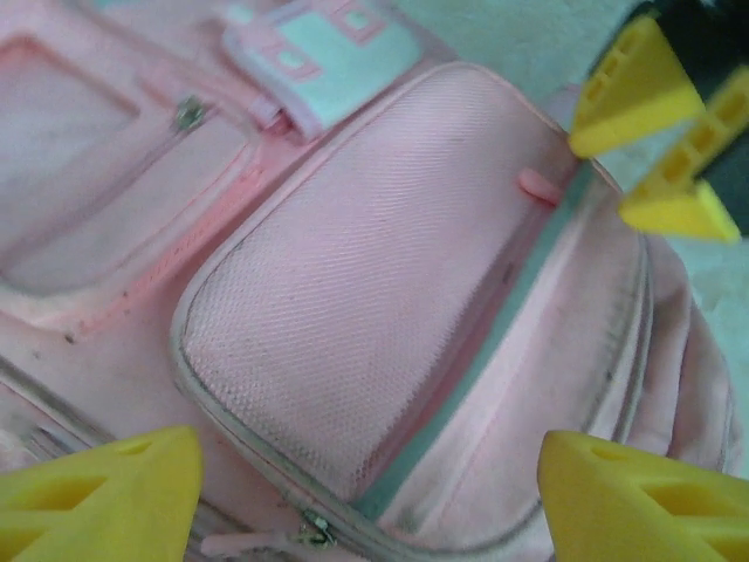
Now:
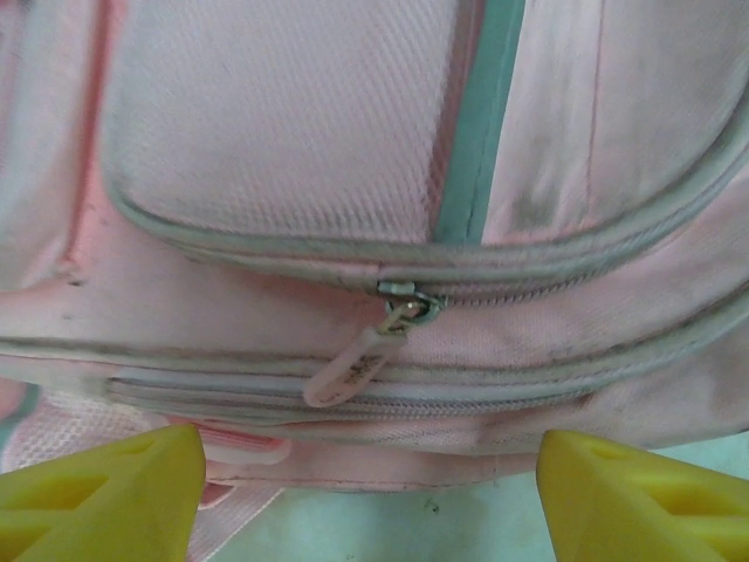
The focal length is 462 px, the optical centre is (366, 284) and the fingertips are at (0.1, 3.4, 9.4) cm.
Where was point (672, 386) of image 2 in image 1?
out of view
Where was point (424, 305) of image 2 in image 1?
[324, 539]
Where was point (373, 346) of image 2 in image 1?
[281, 546]
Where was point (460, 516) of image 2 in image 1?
out of view
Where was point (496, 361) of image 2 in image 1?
out of view
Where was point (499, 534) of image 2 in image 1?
out of view
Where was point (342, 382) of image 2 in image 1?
[239, 551]
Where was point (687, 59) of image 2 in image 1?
[511, 481]
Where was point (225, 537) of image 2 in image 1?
out of view
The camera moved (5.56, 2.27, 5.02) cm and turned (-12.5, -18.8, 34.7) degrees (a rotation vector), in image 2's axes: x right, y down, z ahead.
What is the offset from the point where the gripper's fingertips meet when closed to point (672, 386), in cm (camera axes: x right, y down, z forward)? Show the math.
Same point in image 1: out of view, so can't triangulate
Estimated depth: about 9.9 cm
Right of the camera = (x - centre x) * depth / focal length = (672 - 366) * 9.9 / 462 = 6.6 cm
Down from the camera = (y - centre y) * depth / focal length = (386 - 284) * 9.9 / 462 = 2.2 cm
Offset = (right, down, depth) - fingertips = (6.6, 2.2, 9.9) - (0.1, 3.4, 9.4) = (6.5, -1.2, 0.5) cm
If I closed now, would that point be between the fingertips? no
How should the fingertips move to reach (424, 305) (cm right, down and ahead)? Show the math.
Same point in image 1: (324, 539)
Lens distortion: small
With the camera's turn undone = (324, 539) rotated by (12.5, 18.8, -34.7) degrees = (589, 373)
Parallax in x = 589 - 424 = 165 px
Pixels from centre = 589 - 366 = 223 px
Depth = (focal length * move right - pixels from centre * move ahead) / parallax = (462 * 5.56 - 223 * 5.02) / 165 = (2568.72 - 1119.46) / 165 = 1449.26 / 165 = 8.8 cm
Right of the camera = (x - centre x) * depth / focal length = (424 - 366) * 8.8 / 462 = 1.1 cm
Down from the camera = (y - centre y) * depth / focal length = (305 - 284) * 8.8 / 462 = 0.4 cm
Offset = (right, down, depth) - fingertips = (1.1, 0.4, 8.8) - (0.1, 3.4, 9.4) = (1.0, -3.0, -0.6) cm
If I closed now, would that point be between the fingertips? no
